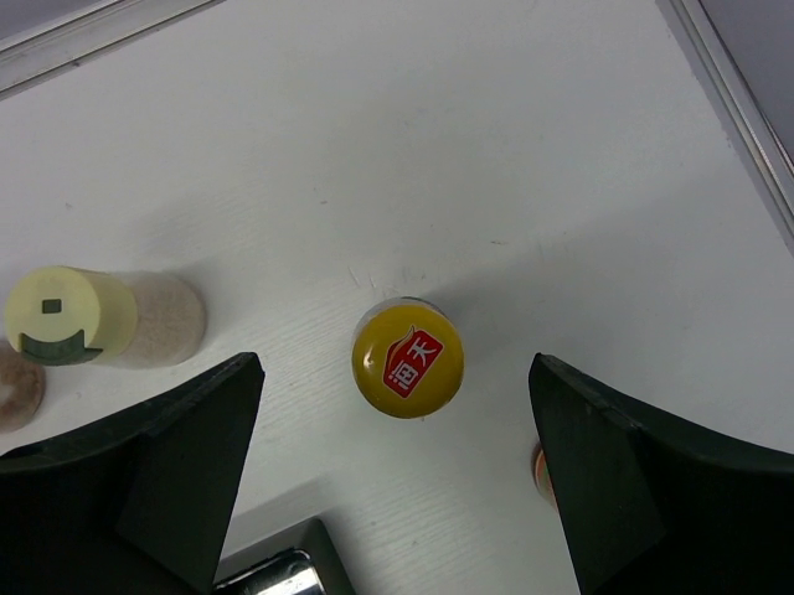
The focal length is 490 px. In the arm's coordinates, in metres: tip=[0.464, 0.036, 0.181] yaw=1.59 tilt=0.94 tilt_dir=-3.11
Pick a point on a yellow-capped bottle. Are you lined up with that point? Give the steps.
Yellow-capped bottle: at (410, 360)
Where the gripper would land, going straight down: (392, 363)
Gap right in the image ≈ 0.005 m
Gap up in the image ≈ 0.001 m
Image right, in the arm's axes = (cos(yaw), sin(yaw)) = (cos(1.59), sin(1.59)) = (-0.019, 1.000)
Image up, in the arm's axes = (-sin(yaw), cos(yaw)) = (-1.000, -0.019)
Move = gap right × image right + gap up × image up = 0.005 × (-0.019, 1.000) + 0.001 × (-1.000, -0.019) = (-0.001, 0.005) m
New position = tip + move = (0.464, 0.036) + (-0.001, 0.005) = (0.463, 0.041) m
Length of the move = √((-0.001)² + 0.005²) = 0.005 m
Lined up (within 0.02 m)? 0.005 < 0.02, so yes
